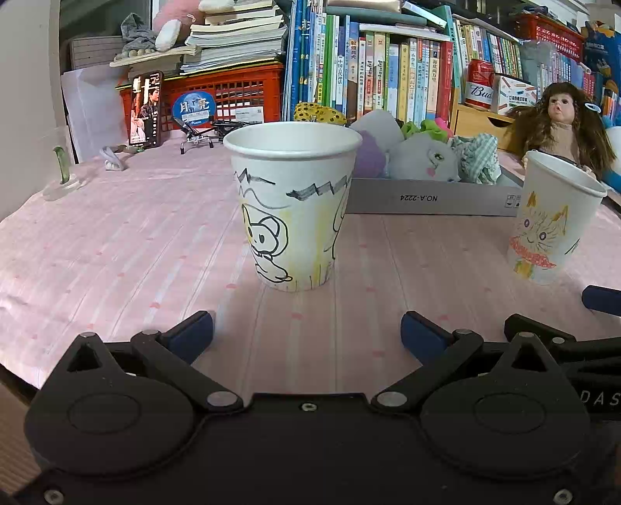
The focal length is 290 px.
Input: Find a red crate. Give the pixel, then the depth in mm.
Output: (217, 97), 530 millimetres
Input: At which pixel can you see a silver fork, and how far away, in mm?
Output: I don't see a silver fork.
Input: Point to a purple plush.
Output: (369, 155)
